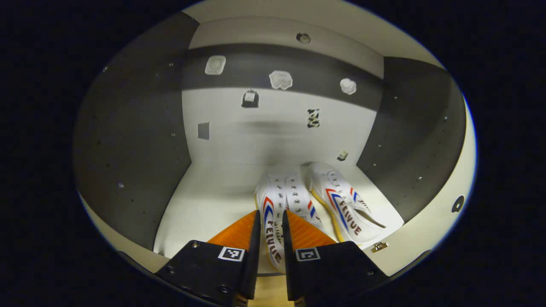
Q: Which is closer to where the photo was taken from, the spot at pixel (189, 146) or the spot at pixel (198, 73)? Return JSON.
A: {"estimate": "spot at pixel (198, 73)"}
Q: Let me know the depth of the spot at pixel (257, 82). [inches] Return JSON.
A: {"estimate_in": 4.4}
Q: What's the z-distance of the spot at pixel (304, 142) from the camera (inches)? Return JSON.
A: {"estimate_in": 6.2}
